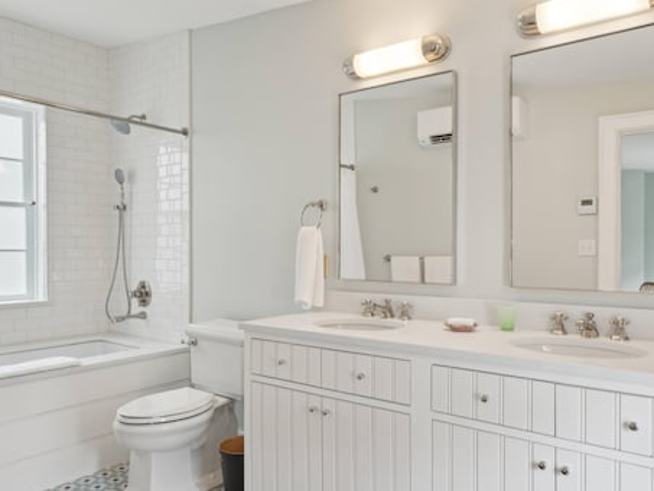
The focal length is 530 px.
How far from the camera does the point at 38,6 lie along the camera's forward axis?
307 centimetres

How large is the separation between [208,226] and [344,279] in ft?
3.44

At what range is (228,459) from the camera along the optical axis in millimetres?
2481

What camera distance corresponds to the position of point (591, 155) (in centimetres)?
196

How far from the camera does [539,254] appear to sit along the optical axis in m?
2.07

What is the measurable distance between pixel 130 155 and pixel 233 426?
78.8 inches

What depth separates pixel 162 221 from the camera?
3.52 metres

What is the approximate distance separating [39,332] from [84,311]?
31cm

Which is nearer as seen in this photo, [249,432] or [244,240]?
[249,432]

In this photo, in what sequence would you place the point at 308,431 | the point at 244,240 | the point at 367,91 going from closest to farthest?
the point at 308,431, the point at 367,91, the point at 244,240

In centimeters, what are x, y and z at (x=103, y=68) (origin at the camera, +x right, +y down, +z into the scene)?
(-157, -124, 381)

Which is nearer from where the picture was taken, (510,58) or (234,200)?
(510,58)

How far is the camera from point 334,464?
6.49ft

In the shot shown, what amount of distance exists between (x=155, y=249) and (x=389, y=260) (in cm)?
180

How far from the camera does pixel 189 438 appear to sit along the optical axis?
2.47m

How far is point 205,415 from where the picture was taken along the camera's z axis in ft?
8.35

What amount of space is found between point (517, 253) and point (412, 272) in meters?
0.49

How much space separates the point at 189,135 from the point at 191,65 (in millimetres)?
430

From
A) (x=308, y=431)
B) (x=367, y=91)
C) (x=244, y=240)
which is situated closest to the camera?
(x=308, y=431)

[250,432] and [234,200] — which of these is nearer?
[250,432]

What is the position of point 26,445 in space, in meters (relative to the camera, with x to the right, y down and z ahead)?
(-1.47, 0.98, 2.62)

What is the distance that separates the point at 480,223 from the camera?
223cm

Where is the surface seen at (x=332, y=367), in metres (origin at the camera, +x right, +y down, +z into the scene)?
(0.02, 0.46, 1.99)
